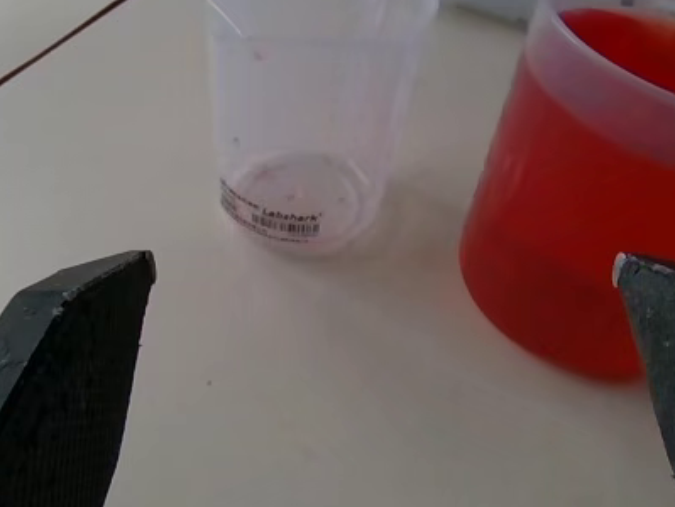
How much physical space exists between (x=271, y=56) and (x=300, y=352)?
88mm

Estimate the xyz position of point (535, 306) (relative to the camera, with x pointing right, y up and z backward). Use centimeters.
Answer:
(5.8, -1.6, -20.0)

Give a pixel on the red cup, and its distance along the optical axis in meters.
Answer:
(643, 166), 0.156 meters

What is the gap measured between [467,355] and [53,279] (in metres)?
0.154

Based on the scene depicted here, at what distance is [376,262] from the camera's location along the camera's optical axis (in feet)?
0.769

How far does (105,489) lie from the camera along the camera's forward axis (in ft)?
0.264

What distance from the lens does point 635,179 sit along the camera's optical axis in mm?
159

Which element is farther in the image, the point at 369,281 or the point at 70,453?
the point at 369,281

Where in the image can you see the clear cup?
(308, 92)

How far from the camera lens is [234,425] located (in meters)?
0.184

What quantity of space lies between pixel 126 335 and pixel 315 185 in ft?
0.424

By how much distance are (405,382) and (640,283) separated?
0.118 m

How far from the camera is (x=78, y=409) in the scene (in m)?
0.072

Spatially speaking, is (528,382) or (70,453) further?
(528,382)

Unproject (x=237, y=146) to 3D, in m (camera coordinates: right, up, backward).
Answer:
(-0.031, 0.034, -0.208)

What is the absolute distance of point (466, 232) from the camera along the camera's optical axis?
0.747ft

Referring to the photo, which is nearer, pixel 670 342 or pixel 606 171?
pixel 670 342

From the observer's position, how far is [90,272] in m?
0.083

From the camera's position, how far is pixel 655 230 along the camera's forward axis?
0.166 m
